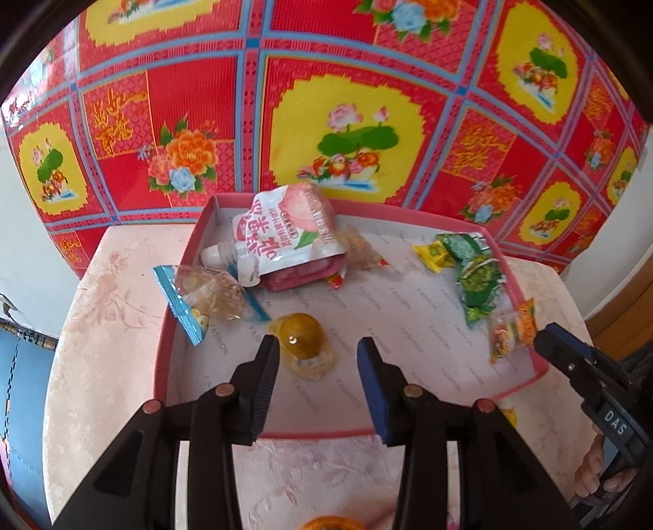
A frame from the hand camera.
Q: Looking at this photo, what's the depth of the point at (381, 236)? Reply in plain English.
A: 22.6 centimeters, roughly.
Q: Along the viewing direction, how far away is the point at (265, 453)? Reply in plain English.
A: Depth: 11.0 centimeters.
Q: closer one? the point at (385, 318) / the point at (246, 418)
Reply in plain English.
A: It looks like the point at (246, 418) is nearer.
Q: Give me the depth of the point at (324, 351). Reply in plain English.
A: 14.7 centimeters, roughly.
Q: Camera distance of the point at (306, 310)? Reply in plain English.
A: Looks like 16.9 centimeters.
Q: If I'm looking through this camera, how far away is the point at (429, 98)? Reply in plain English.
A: 12.9 centimeters, roughly.
